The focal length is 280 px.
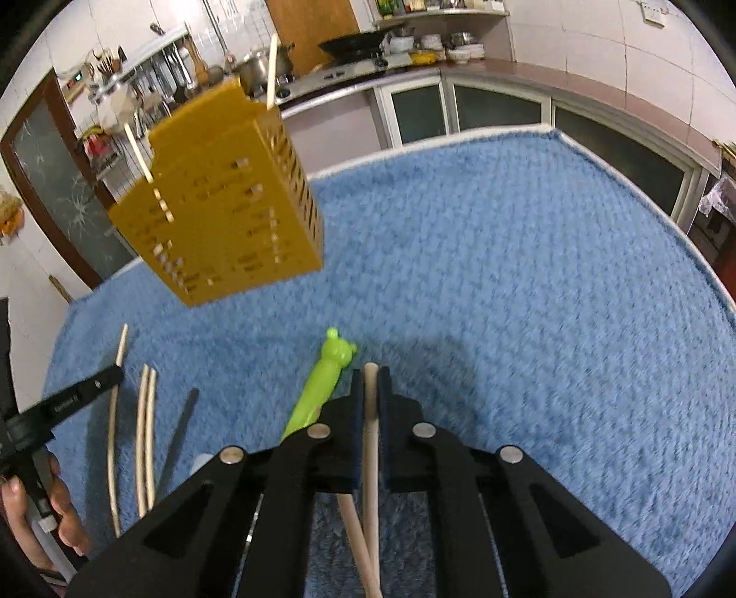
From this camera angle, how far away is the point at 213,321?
0.734 ft

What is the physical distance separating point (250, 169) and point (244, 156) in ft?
0.03

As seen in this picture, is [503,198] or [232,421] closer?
[232,421]

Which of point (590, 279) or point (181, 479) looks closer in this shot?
point (181, 479)

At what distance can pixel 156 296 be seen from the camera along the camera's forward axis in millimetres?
281

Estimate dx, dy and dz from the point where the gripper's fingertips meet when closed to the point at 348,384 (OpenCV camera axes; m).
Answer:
(-0.012, 0.012, 0.033)

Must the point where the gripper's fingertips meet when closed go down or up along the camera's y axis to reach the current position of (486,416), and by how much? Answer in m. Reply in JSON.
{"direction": "down", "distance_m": 0.024}

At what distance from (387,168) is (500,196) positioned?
0.13 metres

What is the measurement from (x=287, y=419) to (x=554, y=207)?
0.28m

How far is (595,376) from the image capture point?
0.402 feet

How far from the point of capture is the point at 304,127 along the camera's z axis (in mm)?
905

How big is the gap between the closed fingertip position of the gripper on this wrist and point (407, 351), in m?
0.04

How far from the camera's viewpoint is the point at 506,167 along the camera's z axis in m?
0.27

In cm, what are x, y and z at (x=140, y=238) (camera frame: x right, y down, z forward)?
(-18.7, -5.2, 17.2)

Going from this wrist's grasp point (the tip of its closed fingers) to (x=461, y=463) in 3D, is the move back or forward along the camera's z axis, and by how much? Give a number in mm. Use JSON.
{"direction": "back", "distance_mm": 73}

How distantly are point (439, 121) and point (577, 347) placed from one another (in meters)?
1.26

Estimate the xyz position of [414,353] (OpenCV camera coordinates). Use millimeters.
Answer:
(27, 31, 164)

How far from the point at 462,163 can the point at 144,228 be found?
12.75 inches

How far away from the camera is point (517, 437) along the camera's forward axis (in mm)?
119

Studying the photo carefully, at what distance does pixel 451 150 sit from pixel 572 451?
32.8 cm

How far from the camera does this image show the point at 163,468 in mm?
144

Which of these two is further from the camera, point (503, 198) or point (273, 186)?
point (503, 198)

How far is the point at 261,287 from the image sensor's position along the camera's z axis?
0.23m

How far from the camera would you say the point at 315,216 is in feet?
0.79

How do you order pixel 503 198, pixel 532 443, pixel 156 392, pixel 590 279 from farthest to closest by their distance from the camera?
1. pixel 503 198
2. pixel 156 392
3. pixel 590 279
4. pixel 532 443

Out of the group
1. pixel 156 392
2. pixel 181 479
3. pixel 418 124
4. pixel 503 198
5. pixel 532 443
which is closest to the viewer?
pixel 532 443

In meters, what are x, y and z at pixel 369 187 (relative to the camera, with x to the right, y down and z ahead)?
(0.002, -0.122, 0.288)
